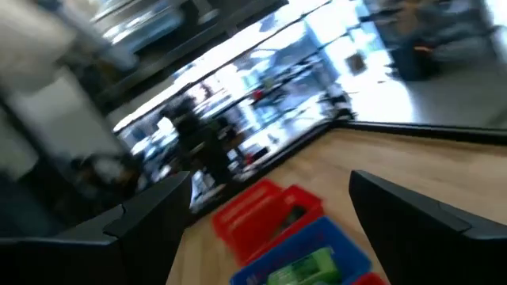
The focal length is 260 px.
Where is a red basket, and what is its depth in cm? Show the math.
Position in the image: (254, 237)
Opposite edges: (231, 248), (313, 195)
Apparent size = sqrt((313 - 231)^2 + (248 - 195)^2) = 98 px
True size: about 17.0 cm
Depth = focal length * true size / apparent size = 260 * 17.0 / 98 = 45.1 cm
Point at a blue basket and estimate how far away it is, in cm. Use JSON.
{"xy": [321, 234], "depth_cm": 34.3}
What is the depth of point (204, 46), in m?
3.652
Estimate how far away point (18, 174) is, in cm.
316.8
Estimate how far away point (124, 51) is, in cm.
344.0
